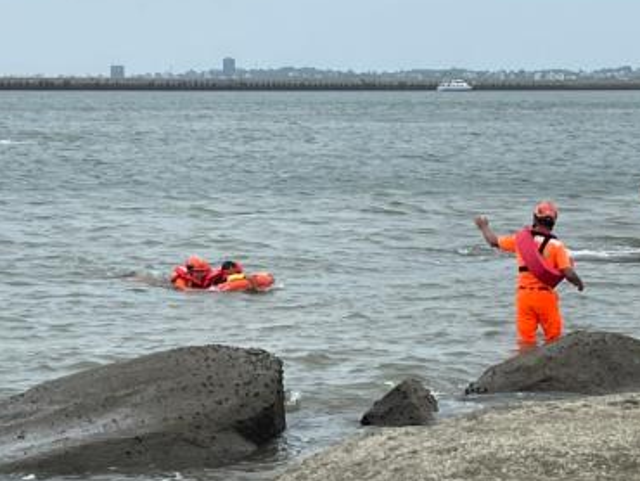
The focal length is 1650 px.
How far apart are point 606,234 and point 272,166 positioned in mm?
27041

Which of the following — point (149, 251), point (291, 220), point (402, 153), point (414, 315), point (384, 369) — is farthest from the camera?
point (402, 153)

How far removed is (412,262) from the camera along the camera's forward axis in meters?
26.2

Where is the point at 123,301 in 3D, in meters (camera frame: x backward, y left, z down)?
(-21.35, 2.52, 0.79)

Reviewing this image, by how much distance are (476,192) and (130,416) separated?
107ft

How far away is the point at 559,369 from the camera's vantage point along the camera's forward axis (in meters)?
12.8

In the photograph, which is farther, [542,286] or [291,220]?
[291,220]

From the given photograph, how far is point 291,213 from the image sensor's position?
36.8m

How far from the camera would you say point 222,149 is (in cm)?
7062

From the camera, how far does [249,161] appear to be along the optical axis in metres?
60.0

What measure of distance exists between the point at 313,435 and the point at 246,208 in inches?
1030

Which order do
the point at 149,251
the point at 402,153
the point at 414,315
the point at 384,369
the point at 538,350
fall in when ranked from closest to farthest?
the point at 538,350, the point at 384,369, the point at 414,315, the point at 149,251, the point at 402,153

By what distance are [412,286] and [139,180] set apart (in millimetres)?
27181

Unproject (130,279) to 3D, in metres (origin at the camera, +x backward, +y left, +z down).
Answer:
(-23.67, 2.70, 0.56)

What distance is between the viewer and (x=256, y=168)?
5557cm

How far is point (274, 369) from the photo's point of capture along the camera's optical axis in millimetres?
11365

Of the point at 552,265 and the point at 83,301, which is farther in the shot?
the point at 83,301

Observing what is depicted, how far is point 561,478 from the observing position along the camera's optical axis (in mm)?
5380

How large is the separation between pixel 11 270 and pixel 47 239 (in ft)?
17.9

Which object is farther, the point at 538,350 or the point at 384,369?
the point at 384,369

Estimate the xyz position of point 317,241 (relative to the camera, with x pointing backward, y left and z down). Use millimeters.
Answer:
(-30136, 47, 16)

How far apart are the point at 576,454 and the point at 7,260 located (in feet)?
71.4

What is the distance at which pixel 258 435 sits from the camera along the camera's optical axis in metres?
11.3
